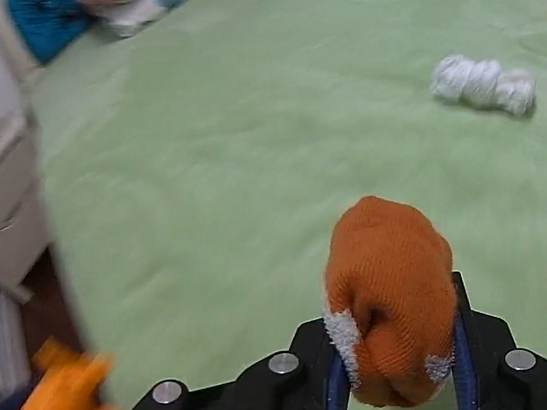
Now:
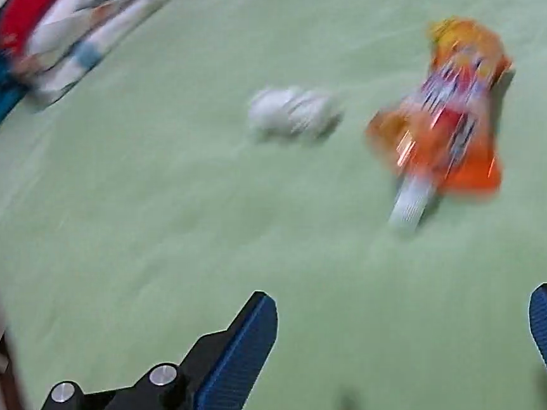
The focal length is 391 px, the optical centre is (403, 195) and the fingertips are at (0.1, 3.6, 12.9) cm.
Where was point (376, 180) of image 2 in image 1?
out of view
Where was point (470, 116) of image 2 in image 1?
out of view
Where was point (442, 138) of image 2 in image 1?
out of view
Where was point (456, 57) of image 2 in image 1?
out of view
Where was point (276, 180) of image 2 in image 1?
[482, 150]
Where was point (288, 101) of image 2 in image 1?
[495, 74]
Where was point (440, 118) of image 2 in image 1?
out of view
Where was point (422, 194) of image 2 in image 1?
out of view
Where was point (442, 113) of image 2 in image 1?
out of view
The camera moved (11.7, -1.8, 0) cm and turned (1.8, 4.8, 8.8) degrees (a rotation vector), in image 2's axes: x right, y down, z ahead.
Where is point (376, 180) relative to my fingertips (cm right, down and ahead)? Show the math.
Match in image 1: out of view, so can't triangulate
Depth ≈ 24.4 cm
Right of the camera = (x − centre x) × depth ÷ focal length = (376 − 403) × 24.4 ÷ 391 = -1.7 cm
Down from the camera = (y − centre y) × depth ÷ focal length = (180 − 195) × 24.4 ÷ 391 = -0.9 cm
Offset = (right, down, depth) − fingertips = (-1.7, -0.9, 24.4) − (0.1, 3.6, 12.9) = (-1.8, -4.5, 11.5) cm
Between the fingers? no
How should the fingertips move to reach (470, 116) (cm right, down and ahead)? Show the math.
Match in image 1: out of view, so can't triangulate
Depth ≈ 21.8 cm
Right of the camera = (x − centre x) × depth ÷ focal length = (470 − 403) × 21.8 ÷ 391 = 3.7 cm
Down from the camera = (y − centre y) × depth ÷ focal length = (116 − 195) × 21.8 ÷ 391 = -4.4 cm
Offset = (right, down, depth) − fingertips = (3.7, -4.4, 21.8) − (0.1, 3.6, 12.9) = (3.6, -8.0, 8.9) cm
Between the fingers? no
